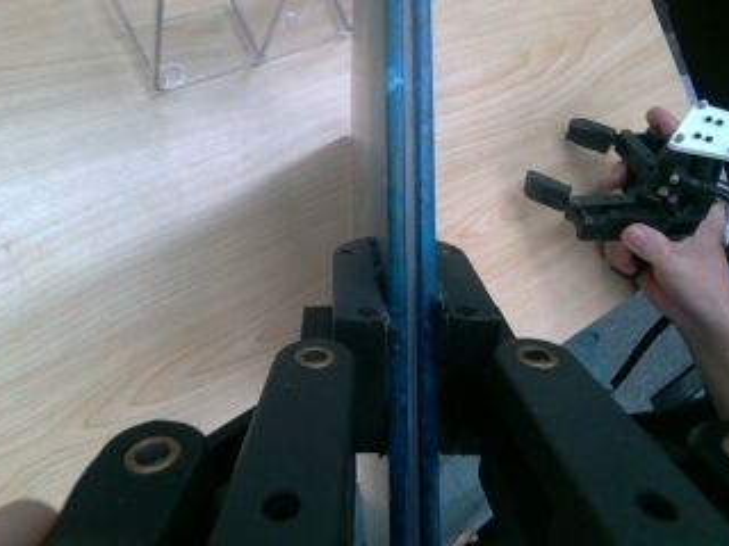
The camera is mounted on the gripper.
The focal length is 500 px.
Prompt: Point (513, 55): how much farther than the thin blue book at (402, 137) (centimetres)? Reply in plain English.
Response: Roughly 37.4 centimeters farther from the camera.

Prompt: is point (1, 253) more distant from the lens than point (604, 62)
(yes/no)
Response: No.

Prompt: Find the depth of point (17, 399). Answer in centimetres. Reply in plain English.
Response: About 28.1 centimeters from the camera.

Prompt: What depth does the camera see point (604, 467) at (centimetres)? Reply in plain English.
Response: 5.5 centimeters, roughly.

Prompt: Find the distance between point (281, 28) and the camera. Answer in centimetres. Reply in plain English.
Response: It's about 37.1 centimeters away.

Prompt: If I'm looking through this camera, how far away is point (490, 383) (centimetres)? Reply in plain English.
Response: 7.8 centimeters, roughly.

